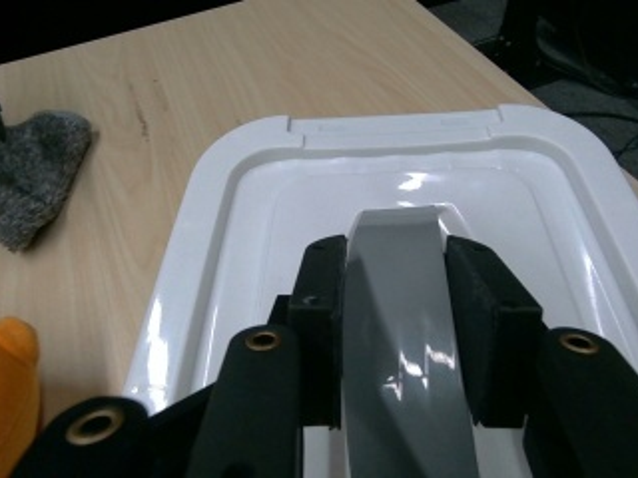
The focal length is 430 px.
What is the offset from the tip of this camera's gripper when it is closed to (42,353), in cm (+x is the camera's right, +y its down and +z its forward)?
(-19.2, 6.6, 17.6)

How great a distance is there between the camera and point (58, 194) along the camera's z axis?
357 millimetres

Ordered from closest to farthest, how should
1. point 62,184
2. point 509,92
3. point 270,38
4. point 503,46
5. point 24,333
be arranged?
point 24,333 → point 62,184 → point 509,92 → point 270,38 → point 503,46

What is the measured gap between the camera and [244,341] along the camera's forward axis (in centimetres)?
7.0

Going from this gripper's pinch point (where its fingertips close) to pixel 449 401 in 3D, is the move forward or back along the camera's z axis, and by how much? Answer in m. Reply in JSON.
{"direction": "back", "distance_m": 0.037}

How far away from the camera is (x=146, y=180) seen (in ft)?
1.221

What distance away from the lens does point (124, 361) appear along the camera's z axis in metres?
0.278

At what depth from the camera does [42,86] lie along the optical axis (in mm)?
467

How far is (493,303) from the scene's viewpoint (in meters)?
0.069

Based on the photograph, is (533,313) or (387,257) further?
(387,257)

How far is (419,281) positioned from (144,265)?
0.273 meters

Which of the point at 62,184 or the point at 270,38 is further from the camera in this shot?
the point at 270,38

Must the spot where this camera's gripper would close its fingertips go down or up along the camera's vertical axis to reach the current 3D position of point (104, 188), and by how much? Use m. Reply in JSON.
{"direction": "up", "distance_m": 0.048}

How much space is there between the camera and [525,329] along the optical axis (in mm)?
67

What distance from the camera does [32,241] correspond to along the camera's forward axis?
34.4cm

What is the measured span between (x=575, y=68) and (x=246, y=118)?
1.461 m

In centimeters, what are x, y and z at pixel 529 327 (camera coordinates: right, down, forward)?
(3.4, 1.4, 6.7)

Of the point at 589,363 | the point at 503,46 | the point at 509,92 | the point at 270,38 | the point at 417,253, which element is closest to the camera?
the point at 589,363

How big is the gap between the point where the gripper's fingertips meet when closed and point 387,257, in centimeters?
1.7

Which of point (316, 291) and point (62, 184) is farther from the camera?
point (62, 184)

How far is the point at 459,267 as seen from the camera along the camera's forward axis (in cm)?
8.7

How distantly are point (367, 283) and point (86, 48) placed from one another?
54.1 cm

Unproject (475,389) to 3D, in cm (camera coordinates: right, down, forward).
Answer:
(2.8, 2.7, 7.5)

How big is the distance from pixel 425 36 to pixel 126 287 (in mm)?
389

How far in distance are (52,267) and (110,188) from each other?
7.9 centimetres

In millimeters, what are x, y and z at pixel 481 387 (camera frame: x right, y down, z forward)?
(28, 26, 72)

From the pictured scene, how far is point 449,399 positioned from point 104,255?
0.311m
